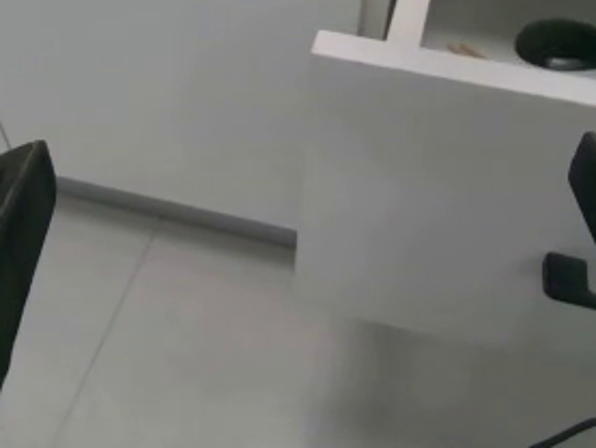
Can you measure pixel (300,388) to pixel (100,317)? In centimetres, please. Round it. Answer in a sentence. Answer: Pixel (300,388) and pixel (100,317) sit about 25 cm from each other.
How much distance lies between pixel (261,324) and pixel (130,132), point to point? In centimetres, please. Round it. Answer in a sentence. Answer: Measured in 3D, the distance from pixel (261,324) to pixel (130,132) is 27 cm.
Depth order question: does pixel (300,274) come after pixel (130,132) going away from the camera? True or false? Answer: false
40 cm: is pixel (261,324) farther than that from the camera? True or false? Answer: true
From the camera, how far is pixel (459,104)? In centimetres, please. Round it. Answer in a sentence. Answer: Pixel (459,104) lies at roughly 32 cm from the camera.
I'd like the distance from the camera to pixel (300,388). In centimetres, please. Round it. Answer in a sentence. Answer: As far as I can tell, pixel (300,388) is 79 cm from the camera.
